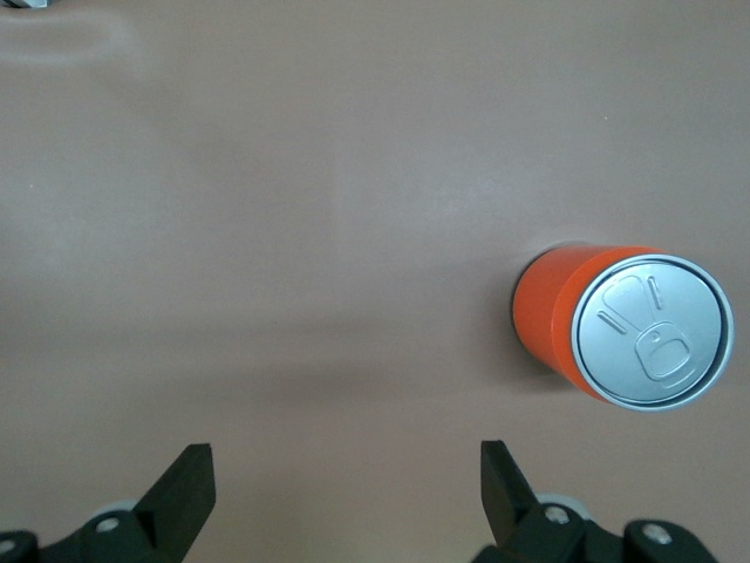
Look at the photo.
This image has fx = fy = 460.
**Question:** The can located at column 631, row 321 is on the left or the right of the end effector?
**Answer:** Right

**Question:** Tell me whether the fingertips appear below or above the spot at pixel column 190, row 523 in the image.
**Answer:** Above

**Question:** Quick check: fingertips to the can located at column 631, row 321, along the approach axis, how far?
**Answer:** ~11.7 in

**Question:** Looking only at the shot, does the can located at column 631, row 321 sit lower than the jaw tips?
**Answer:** No

